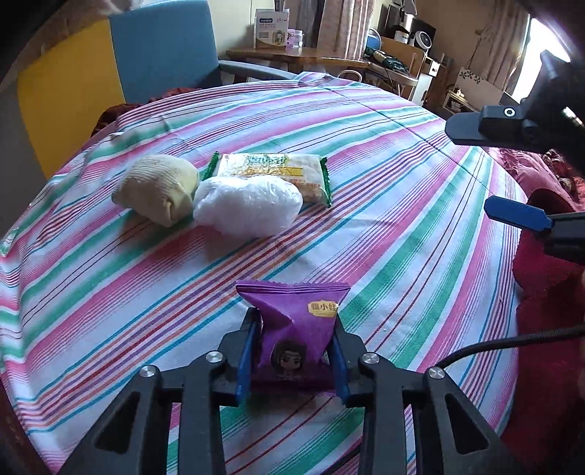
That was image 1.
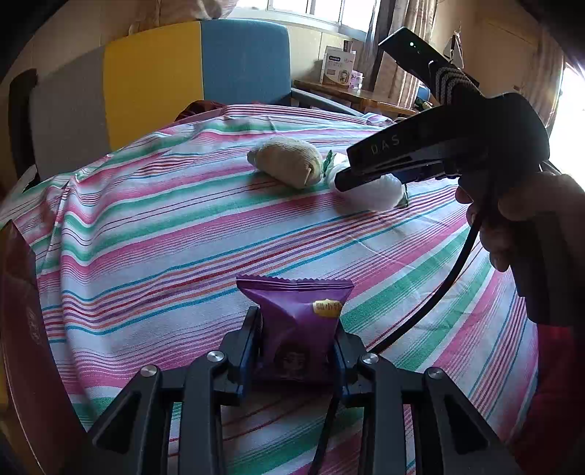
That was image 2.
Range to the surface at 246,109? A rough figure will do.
343mm from the camera.
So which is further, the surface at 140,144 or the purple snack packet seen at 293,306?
The more distant is the surface at 140,144.
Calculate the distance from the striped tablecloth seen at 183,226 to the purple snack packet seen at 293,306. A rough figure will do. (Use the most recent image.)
About 126mm, straight-line.
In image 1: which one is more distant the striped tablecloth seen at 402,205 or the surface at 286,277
The striped tablecloth seen at 402,205 sits farther back.
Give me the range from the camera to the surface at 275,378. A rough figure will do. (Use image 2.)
92mm from the camera.
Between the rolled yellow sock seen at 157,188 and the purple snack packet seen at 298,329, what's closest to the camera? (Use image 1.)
The purple snack packet is the nearer one.
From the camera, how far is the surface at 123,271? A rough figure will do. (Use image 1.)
It's roughly 134mm from the lens.
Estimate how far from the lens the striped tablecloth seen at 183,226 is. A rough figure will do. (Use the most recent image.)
About 168mm from the camera.
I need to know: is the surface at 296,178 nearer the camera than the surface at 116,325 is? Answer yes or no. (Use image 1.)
no
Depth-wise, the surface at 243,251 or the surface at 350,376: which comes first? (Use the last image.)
The surface at 350,376 is the nearer one.
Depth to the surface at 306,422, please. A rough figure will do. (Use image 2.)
86mm.
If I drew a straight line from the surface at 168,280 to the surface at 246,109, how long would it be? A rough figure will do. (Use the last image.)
Around 354mm, point to point.
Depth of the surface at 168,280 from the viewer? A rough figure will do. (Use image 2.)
I'd estimate 132mm.
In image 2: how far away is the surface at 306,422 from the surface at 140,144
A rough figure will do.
That's roughly 371mm.
